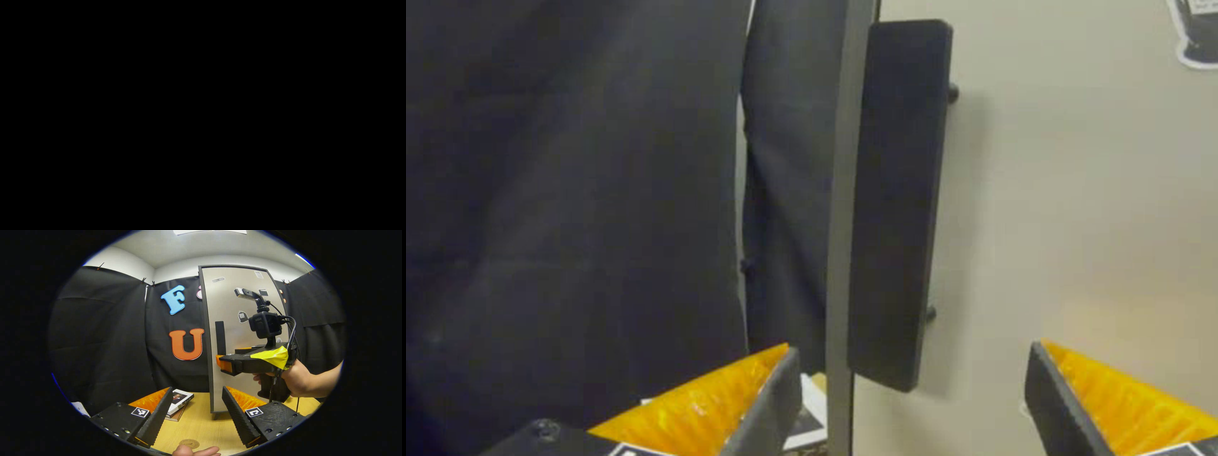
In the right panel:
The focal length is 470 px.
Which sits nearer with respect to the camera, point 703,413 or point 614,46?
point 703,413

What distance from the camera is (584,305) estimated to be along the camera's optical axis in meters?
0.800

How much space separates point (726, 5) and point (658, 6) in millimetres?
134

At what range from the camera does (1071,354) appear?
110 mm

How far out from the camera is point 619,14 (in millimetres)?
758

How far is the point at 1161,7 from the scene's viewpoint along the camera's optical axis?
0.274ft

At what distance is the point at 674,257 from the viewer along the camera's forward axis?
793 mm

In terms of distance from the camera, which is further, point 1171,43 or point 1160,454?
point 1171,43

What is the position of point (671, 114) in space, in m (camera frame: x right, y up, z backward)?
(-0.250, 0.213, -0.744)

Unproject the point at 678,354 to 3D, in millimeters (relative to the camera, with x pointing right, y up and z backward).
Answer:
(-264, -277, -828)

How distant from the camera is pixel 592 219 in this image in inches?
30.81

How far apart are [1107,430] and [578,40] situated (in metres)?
1.011

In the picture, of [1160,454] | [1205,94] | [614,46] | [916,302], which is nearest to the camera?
[1160,454]

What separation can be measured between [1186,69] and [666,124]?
30.15 inches

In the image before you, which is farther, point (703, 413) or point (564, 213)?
point (564, 213)

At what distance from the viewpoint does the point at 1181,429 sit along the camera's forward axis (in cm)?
6.5

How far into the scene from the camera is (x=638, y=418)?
0.097m

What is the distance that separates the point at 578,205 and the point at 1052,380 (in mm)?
859

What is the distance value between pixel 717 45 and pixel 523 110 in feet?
1.513

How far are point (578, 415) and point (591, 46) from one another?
2.821 feet

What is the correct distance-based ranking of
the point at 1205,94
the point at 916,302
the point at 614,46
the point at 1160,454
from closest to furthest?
1. the point at 1160,454
2. the point at 1205,94
3. the point at 916,302
4. the point at 614,46

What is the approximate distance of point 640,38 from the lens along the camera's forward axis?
0.749 metres

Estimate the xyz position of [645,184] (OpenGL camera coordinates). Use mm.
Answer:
(-291, 78, -756)
